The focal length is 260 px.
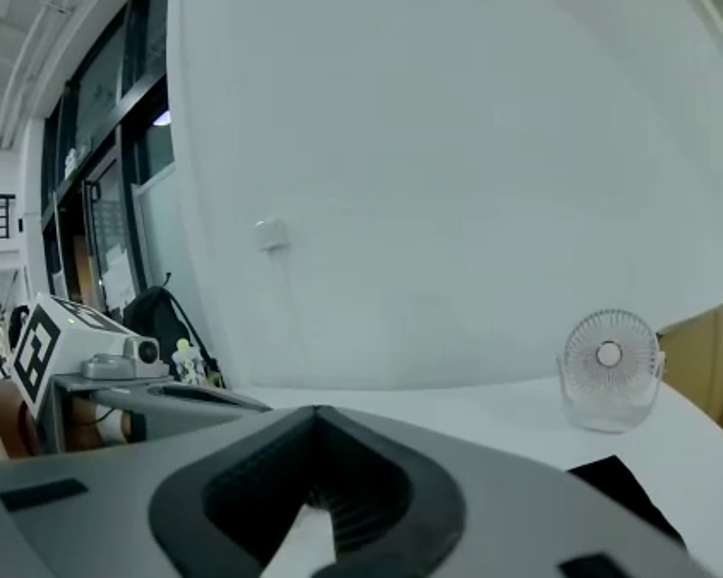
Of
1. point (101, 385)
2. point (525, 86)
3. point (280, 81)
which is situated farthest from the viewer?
point (280, 81)

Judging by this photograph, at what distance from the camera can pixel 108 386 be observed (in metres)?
0.116

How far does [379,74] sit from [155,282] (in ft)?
5.804

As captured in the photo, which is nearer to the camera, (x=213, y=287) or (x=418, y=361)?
(x=418, y=361)

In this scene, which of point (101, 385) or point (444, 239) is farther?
point (444, 239)

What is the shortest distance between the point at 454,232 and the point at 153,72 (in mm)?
2073

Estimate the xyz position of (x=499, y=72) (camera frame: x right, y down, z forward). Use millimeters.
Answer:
(402, -585, 561)

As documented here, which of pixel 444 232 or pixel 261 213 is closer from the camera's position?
pixel 444 232

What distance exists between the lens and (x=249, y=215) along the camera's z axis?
79.3 cm

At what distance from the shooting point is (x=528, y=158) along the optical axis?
0.588 metres

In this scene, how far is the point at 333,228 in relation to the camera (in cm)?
73.4

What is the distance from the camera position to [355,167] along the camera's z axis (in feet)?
2.270

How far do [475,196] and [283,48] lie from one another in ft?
2.649

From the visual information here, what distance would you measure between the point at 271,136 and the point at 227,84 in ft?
1.138

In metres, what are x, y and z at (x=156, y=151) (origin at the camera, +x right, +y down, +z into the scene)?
(-1.404, -0.976, 1.339)

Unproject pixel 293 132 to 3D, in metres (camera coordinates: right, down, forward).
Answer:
(-0.200, -0.490, 0.715)

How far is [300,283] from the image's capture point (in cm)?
78.5

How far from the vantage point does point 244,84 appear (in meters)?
0.725

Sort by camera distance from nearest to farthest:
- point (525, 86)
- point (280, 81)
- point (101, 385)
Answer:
1. point (101, 385)
2. point (525, 86)
3. point (280, 81)

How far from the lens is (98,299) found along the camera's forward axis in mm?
1562

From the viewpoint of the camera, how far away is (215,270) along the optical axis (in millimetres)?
845

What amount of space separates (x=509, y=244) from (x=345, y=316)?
48.9 cm

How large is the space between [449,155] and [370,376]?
2.159ft
